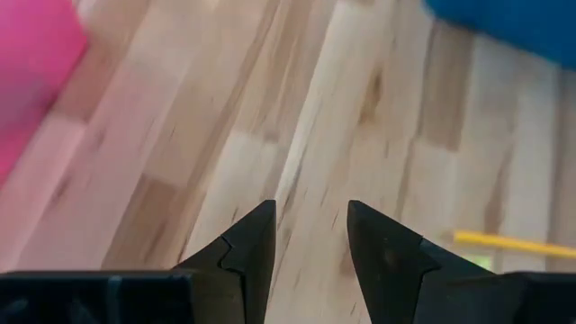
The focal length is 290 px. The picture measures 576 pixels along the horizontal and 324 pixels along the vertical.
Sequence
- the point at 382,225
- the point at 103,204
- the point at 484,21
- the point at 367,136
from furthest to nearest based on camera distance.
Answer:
1. the point at 484,21
2. the point at 367,136
3. the point at 103,204
4. the point at 382,225

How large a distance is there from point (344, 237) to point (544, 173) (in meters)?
0.188

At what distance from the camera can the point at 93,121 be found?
19.4 cm

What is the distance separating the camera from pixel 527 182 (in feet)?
0.787

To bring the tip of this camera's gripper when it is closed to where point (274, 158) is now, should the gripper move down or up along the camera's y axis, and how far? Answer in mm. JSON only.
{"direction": "up", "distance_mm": 23}

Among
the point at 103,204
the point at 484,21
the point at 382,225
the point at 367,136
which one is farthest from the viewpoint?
the point at 484,21

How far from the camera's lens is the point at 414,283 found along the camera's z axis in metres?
0.062

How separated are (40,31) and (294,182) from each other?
172 mm

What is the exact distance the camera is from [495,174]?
0.776 feet

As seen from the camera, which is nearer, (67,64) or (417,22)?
(67,64)

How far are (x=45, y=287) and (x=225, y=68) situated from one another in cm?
20.3

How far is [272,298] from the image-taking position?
189 millimetres

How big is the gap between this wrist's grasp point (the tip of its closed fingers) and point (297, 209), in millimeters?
95

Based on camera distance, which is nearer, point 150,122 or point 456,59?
point 150,122

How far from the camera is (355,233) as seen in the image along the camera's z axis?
95 millimetres

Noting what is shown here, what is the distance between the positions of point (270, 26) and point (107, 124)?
140mm

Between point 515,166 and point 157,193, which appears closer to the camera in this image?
point 157,193

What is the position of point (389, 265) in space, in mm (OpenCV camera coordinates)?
(25, 25, 73)

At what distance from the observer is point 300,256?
197 millimetres

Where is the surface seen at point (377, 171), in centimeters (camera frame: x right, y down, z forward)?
(6.6, 0.5, 22.0)

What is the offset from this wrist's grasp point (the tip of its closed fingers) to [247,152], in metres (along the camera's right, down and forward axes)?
(-0.040, -0.028, 0.097)

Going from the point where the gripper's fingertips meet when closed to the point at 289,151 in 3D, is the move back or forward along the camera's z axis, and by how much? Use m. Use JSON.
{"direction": "forward", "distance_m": 0.102}

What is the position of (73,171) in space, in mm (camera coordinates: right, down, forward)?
(-139, 4, 185)

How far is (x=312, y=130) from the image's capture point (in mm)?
218

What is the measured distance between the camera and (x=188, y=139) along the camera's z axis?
0.661 ft

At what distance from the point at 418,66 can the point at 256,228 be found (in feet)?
0.748

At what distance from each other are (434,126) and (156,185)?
215 millimetres
